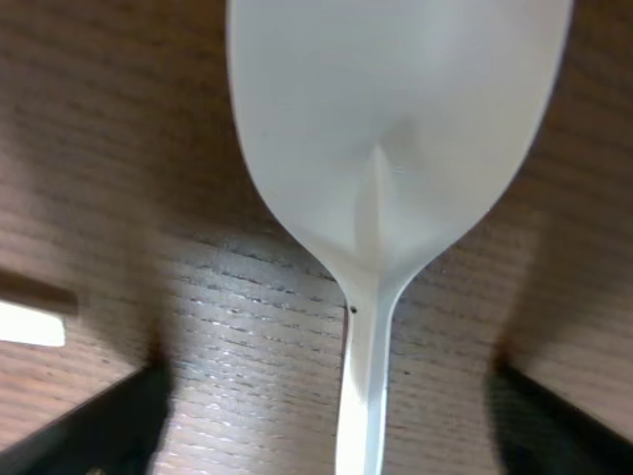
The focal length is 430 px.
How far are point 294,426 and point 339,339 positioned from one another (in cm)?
3.1

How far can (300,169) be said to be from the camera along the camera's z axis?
63 mm

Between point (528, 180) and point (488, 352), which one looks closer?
point (528, 180)

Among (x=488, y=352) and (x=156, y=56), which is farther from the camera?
(x=488, y=352)

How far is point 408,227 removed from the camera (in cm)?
6.7

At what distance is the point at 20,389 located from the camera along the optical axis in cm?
9.7

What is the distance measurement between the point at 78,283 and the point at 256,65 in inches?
2.11

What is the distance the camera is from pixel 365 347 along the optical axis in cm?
8.2

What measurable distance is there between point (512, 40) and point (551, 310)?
0.054 meters

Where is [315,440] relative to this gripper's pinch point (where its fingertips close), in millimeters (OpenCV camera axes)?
(-1, 17, 11)

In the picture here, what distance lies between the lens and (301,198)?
66 mm

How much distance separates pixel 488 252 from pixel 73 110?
0.071 metres

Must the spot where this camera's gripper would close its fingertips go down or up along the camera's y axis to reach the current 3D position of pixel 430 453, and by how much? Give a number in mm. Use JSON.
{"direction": "down", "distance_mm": 22}

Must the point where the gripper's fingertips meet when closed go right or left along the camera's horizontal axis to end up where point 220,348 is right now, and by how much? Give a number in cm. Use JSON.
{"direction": "left", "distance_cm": 2.1}

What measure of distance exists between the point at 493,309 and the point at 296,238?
0.042 metres

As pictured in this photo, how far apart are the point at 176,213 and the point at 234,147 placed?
16 mm

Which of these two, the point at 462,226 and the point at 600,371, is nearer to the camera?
the point at 462,226

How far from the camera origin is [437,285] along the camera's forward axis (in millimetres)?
80

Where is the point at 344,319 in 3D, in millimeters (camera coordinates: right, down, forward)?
(6, 16, 84)

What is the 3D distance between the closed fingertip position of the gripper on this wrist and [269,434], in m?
0.021

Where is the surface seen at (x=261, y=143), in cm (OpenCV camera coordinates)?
(-0.8, -1.3, 6.1)

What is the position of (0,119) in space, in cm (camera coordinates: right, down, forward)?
(-4.7, -1.7, 6.4)

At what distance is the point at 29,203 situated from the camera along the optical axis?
0.071 metres

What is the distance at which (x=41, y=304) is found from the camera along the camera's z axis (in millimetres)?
83

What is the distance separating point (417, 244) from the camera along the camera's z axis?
6.9 cm
